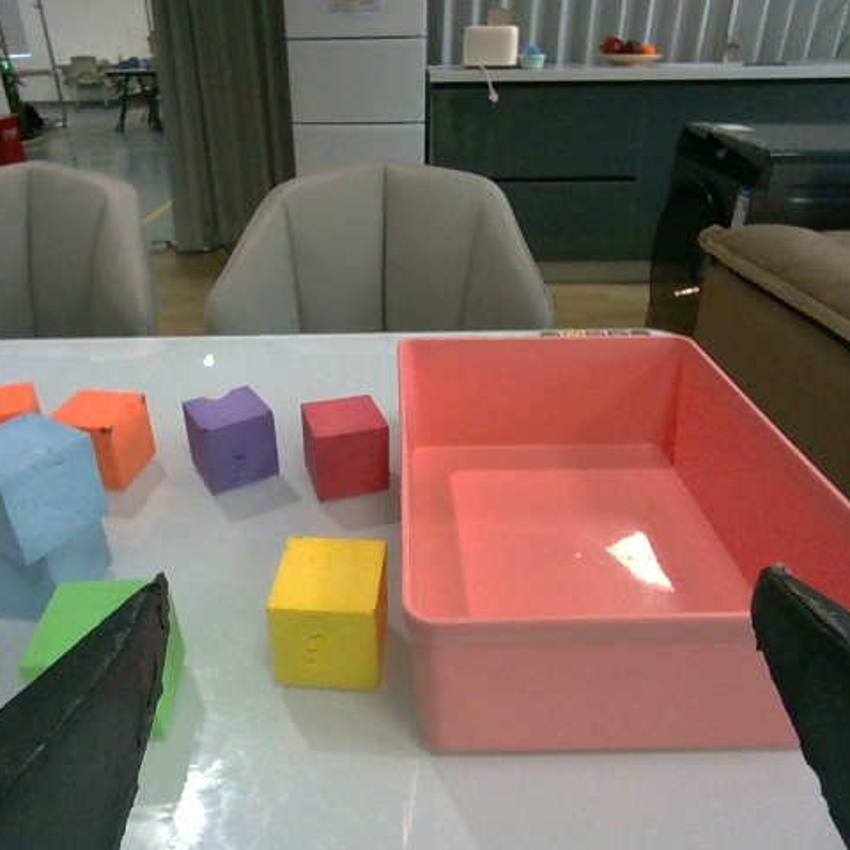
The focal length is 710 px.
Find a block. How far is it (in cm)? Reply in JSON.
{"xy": [328, 592], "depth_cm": 38.9}
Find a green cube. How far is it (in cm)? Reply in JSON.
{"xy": [80, 606], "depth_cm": 37.8}
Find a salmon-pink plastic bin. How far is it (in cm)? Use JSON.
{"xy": [599, 494], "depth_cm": 56.6}
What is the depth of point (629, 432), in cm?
62.5
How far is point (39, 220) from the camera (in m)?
1.05
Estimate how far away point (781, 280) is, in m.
1.39
